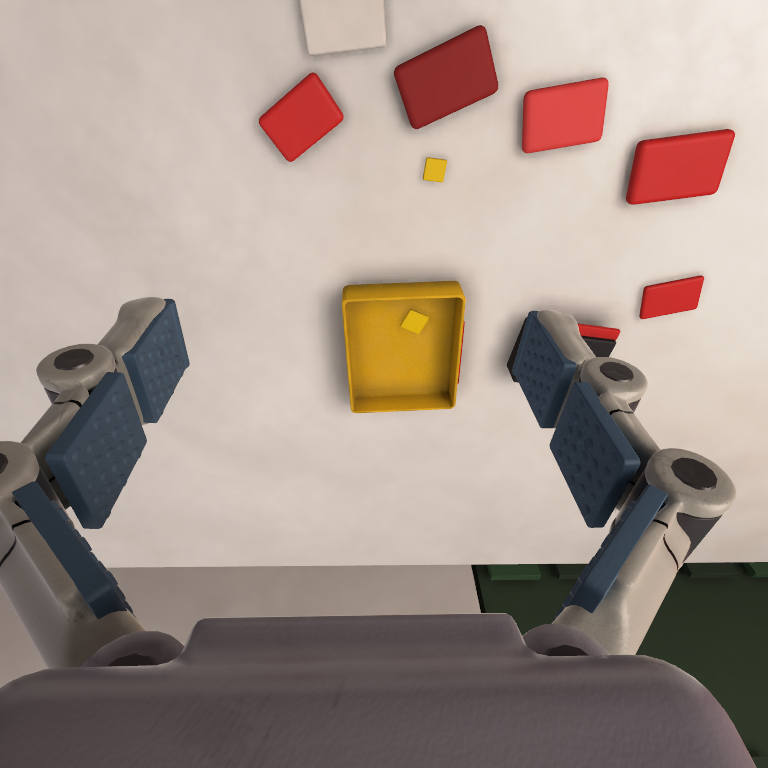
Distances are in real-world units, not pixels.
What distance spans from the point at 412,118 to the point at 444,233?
15.8 centimetres

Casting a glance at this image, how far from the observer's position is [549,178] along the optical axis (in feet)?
2.069

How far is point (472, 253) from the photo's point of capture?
692 millimetres

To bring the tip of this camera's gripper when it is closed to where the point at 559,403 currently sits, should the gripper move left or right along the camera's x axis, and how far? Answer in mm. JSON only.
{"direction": "right", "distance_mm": 55}

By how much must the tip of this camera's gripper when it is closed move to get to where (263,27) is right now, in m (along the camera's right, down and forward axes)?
(-0.124, -0.379, 0.378)

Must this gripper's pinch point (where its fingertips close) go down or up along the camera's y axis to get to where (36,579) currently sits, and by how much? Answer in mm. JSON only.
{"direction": "down", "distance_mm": 42}

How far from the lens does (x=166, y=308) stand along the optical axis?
127 mm

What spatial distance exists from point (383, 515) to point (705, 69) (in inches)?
36.59

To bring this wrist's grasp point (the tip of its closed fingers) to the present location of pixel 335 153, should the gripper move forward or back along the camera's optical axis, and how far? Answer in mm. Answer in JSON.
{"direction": "forward", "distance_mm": 460}

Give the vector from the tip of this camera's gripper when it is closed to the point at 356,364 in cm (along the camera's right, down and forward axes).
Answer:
(-3.8, -2.1, 65.7)

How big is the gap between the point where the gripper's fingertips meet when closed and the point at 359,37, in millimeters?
531

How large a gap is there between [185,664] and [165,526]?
1155 mm

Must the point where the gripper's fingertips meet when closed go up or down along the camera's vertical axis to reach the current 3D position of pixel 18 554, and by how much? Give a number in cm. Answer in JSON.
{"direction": "down", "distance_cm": 3.9}

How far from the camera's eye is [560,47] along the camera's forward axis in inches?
21.31

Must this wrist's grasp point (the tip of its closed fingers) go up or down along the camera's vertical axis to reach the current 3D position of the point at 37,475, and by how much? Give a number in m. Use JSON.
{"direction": "down", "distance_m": 0.029}

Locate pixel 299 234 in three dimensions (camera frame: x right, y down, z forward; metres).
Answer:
(-0.119, -0.210, 0.662)

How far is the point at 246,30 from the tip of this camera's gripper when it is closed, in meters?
0.553

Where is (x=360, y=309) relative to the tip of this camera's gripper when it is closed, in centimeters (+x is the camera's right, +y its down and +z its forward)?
(-2.8, -10.3, 59.3)

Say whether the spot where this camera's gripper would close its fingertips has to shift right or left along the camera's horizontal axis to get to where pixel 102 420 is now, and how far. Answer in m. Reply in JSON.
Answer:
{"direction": "left", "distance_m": 0.048}

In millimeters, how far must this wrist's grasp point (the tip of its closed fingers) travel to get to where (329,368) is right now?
676
